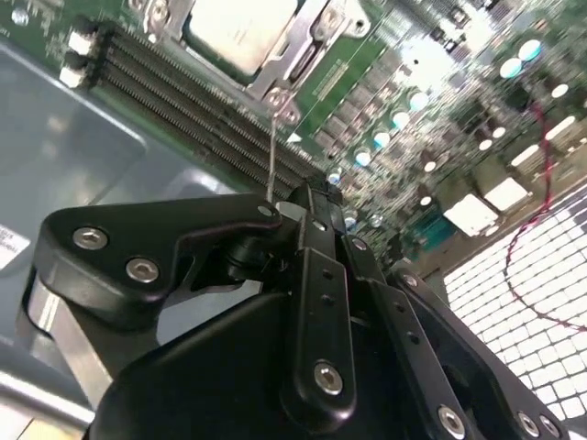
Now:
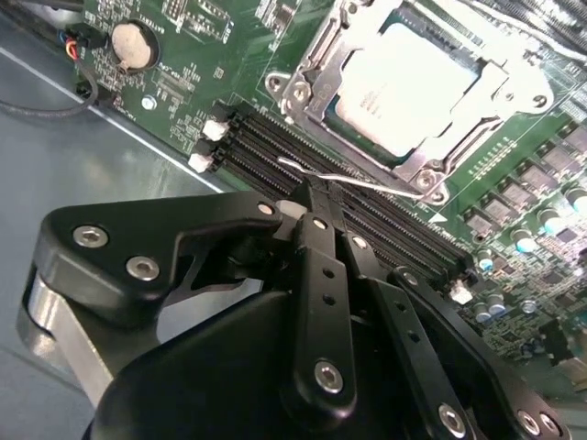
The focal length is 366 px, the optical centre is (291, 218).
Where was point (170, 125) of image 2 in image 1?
[44, 43]
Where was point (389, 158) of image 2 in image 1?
[241, 76]
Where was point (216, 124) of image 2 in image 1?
[82, 36]
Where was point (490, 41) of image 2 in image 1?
out of view
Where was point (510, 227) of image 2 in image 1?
[353, 146]
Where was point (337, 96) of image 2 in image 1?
[189, 15]
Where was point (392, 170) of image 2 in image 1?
[245, 88]
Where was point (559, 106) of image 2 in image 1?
[376, 32]
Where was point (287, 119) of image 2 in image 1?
[150, 37]
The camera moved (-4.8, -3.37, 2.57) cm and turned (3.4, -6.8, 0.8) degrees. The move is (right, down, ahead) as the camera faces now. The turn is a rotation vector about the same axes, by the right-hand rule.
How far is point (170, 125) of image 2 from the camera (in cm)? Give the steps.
Same point in image 1: (44, 43)
Lens distortion: small
Corrected for the turn = (44, 43) rotated by (-3.4, 6.8, -0.8) degrees = (106, 82)
Shift in x = 106 - 170 = -64 px
Pixels from centre = 106 - 291 = -185 px
Depth = (focal length * move right - pixels from centre * move ahead) / shift = (366 * (-4.8) - (-185) * 2.57) / (-64) = (-1756.8 - (-475.45)) / (-64) = -1281.35 / (-64) = 20.0 cm
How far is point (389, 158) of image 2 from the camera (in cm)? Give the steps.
Same point in image 1: (241, 76)
Lens distortion: small
Corrected for the turn = (241, 76) rotated by (-3.4, 6.8, -0.8) degrees = (284, 102)
Shift in x = 284 - 389 = -105 px
Pixels from centre = 284 - 291 = -7 px
Depth = (focal length * move right - pixels from centre * move ahead) / shift = (366 * (-4.8) - (-7) * 2.57) / (-105) = (-1756.8 - (-17.99)) / (-105) = -1738.81 / (-105) = 16.6 cm
